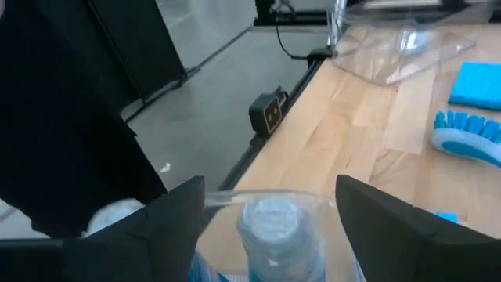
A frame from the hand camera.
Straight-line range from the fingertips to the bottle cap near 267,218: 14 millimeters.
